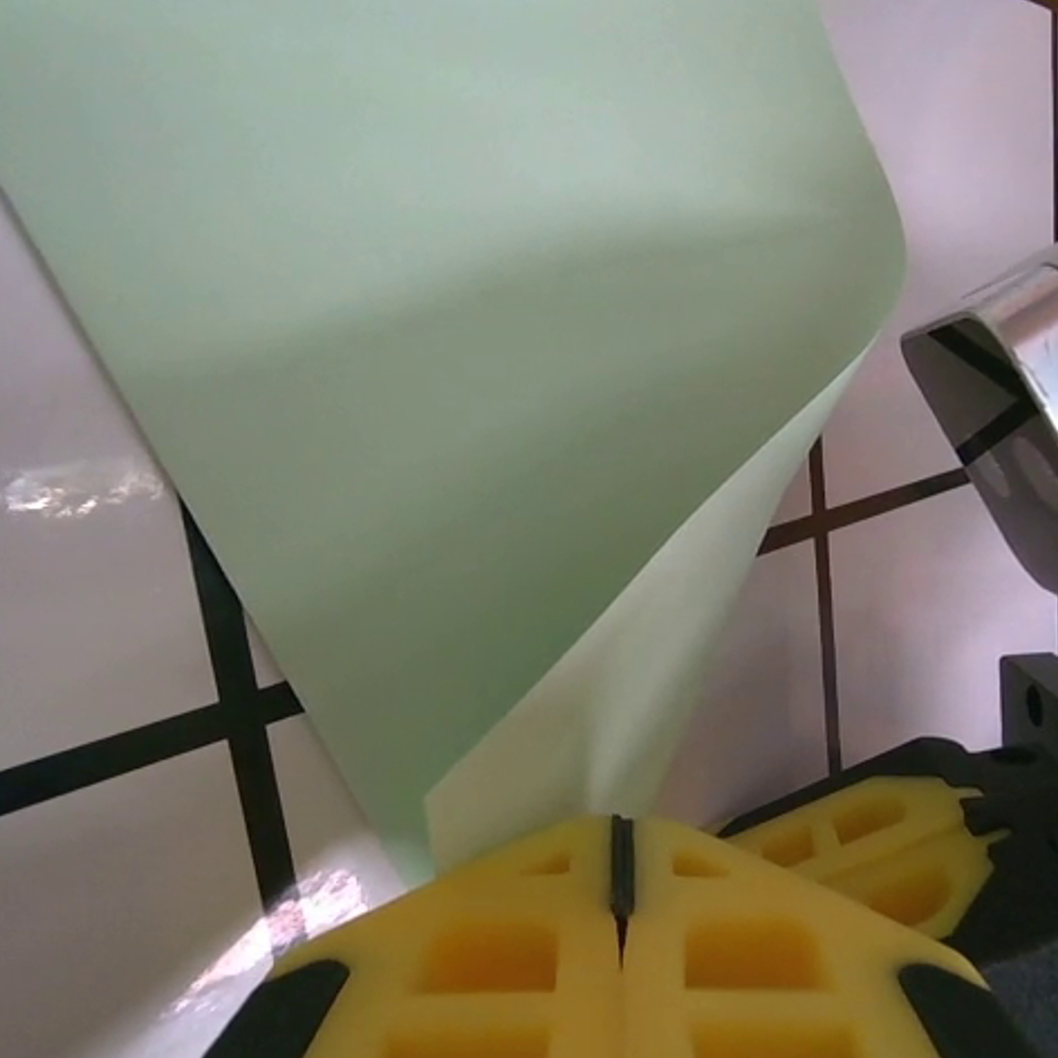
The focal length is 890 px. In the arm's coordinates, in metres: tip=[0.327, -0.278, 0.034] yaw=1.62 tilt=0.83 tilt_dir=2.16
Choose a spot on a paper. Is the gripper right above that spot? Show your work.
Paper: at (447, 288)
Where the gripper would land: (486, 801)
Error right in the picture ≈ -0.005 m
Error up in the picture ≈ 0.062 m
Picture right, in the arm's axes = (cos(yaw), sin(yaw)) = (cos(1.62), sin(1.62)) = (-0.049, 0.999)
Picture up, in the arm's axes = (-sin(yaw), cos(yaw)) = (-0.999, -0.049)
Move = error right × picture right + error up × picture up = -0.005 × (-0.049, 0.999) + 0.062 × (-0.999, -0.049) = (-0.062, -0.008) m
New position = tip + move = (0.327, -0.278) + (-0.062, -0.008) = (0.265, -0.286) m
Distance to move = √((-0.062)² + (-0.008)²) = 0.063 m
Lined up (within 0.02 m)? 0.063 ≥ 0.02, so no
